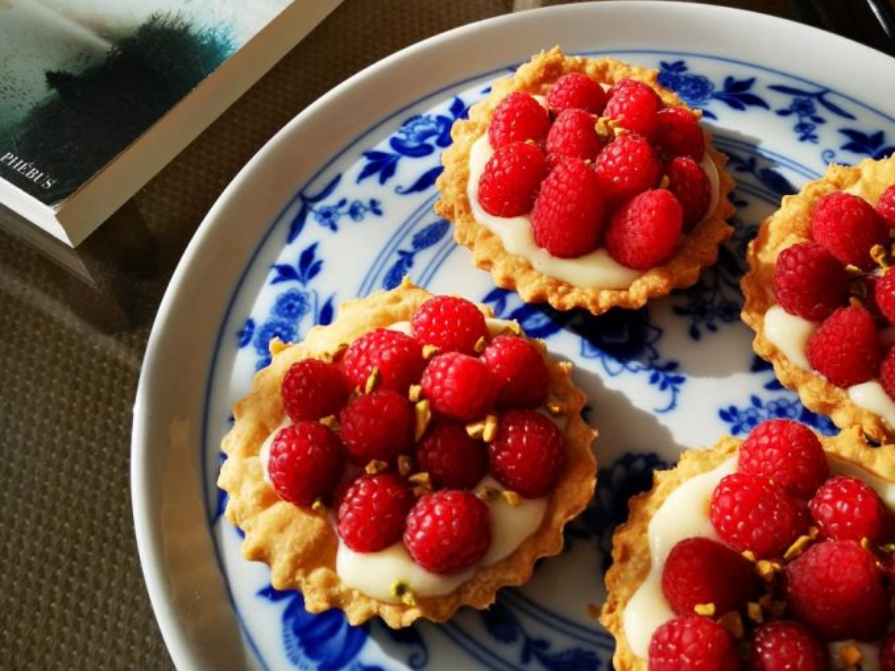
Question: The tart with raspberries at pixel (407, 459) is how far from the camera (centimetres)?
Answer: 42.4

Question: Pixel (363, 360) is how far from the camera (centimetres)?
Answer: 43.4

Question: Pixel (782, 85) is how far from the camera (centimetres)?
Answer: 52.9

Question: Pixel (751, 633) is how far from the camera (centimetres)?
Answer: 40.1

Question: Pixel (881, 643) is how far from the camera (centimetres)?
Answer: 39.8

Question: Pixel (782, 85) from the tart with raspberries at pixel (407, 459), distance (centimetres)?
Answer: 19.2

